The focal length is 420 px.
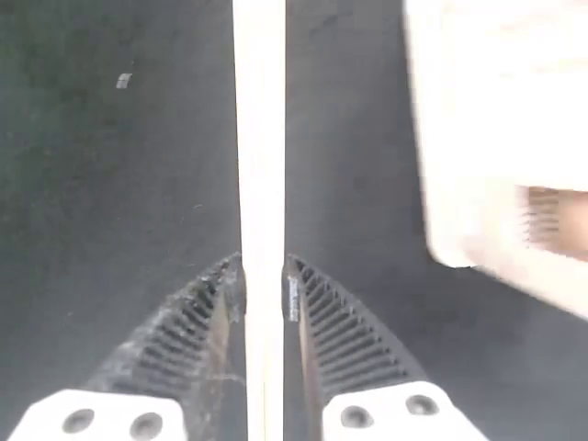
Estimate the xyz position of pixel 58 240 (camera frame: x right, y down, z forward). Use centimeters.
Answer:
(-9.7, 1.1, 17.7)

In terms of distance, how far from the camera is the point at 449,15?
18.6cm

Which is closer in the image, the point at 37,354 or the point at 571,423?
the point at 37,354

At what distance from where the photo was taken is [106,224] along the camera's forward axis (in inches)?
7.03

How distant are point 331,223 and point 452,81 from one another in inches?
3.35

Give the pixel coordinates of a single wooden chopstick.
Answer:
[259, 111]

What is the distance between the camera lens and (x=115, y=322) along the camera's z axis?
0.186 metres

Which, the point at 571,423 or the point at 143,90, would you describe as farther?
the point at 571,423

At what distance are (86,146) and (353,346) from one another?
13.8 centimetres

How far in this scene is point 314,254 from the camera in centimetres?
19.7

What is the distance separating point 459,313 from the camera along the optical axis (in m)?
0.215

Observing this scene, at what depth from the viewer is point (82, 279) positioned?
0.594ft

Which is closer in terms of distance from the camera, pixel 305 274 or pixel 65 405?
pixel 65 405

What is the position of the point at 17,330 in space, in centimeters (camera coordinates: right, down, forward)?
(-11.7, 5.0, 18.0)

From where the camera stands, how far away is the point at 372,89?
0.186 meters

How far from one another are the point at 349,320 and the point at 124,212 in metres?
0.118

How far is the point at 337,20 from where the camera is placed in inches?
6.99

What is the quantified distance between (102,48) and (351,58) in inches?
4.02
